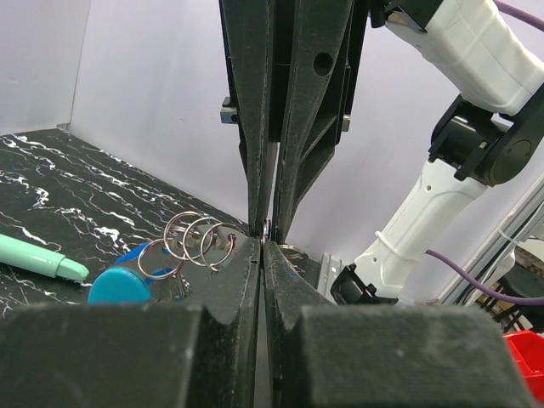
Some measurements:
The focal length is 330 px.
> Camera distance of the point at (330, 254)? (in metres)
0.818
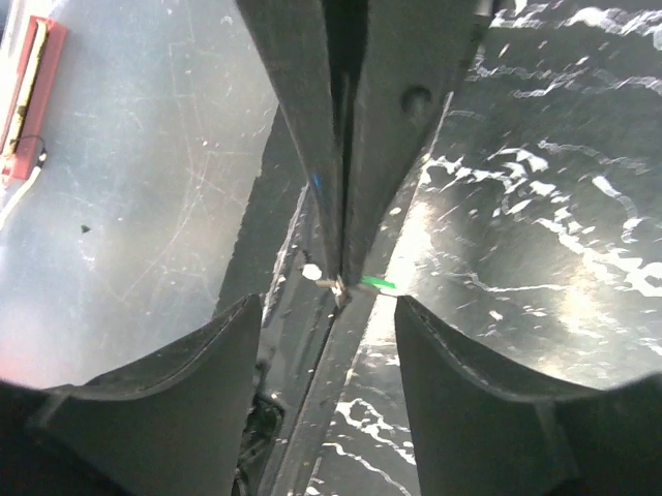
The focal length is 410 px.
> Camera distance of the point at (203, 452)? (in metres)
0.087
